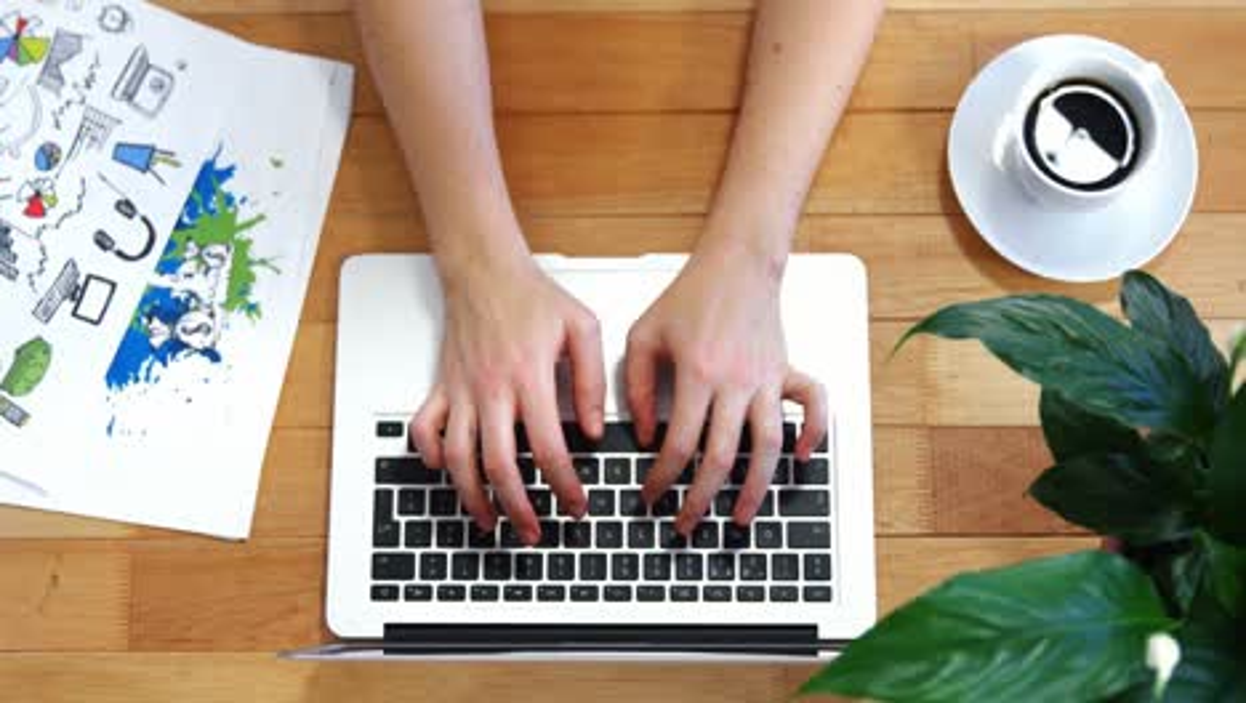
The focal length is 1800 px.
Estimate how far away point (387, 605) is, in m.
1.082
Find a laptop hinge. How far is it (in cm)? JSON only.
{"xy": [600, 640], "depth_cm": 107.2}
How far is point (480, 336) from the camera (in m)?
1.088
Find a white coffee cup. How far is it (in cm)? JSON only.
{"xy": [1116, 91], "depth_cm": 108.1}
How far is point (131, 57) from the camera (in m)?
1.154
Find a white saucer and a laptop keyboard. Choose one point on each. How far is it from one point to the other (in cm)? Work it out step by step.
White saucer: pixel (1068, 230), depth: about 110.2 cm
Laptop keyboard: pixel (603, 533), depth: about 107.9 cm
Gap across the image: about 33.8 cm
Depth gap = 110.2 - 107.9 = 2.3 cm
Straight-line distance = sqrt(gap across the image^2 + depth gap^2) = sqrt(33.8^2 + 2.3^2) = 33.9 cm
